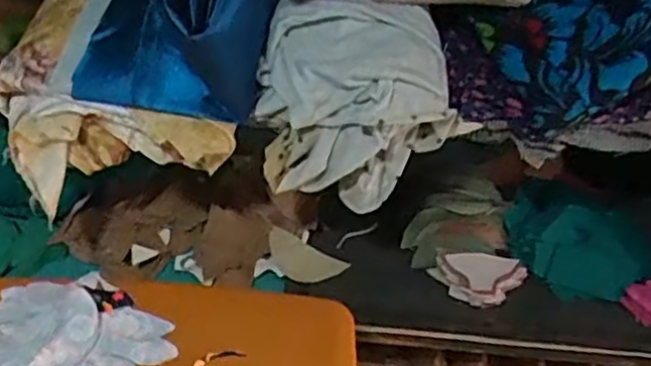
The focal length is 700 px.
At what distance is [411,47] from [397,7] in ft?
0.193

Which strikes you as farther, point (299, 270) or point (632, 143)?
point (299, 270)

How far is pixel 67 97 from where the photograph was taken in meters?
0.684

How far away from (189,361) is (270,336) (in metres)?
0.084

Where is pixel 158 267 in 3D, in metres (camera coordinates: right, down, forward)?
(-0.215, 0.109, 0.897)

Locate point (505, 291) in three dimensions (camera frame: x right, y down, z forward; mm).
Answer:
(220, 134, 867)

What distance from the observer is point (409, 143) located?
71.2cm

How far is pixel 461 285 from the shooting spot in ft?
2.808

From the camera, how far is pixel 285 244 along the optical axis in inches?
35.47

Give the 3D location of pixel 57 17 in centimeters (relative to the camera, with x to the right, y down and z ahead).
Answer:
(-28.0, -17.3, 72.7)

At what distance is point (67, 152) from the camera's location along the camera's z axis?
2.350 feet

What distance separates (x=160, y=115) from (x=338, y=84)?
178 millimetres

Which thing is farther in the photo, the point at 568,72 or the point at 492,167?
the point at 492,167

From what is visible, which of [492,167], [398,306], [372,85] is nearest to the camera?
[372,85]

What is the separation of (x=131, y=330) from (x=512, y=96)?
448mm

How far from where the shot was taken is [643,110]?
695mm

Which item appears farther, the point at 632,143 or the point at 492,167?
the point at 492,167

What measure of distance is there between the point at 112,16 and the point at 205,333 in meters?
0.347

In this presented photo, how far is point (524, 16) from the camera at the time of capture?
725mm

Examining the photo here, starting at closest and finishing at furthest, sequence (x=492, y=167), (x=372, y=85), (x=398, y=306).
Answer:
(x=372, y=85) → (x=398, y=306) → (x=492, y=167)

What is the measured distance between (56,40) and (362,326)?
1.560ft

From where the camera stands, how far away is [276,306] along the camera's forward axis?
0.734 metres

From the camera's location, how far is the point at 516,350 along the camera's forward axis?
875mm
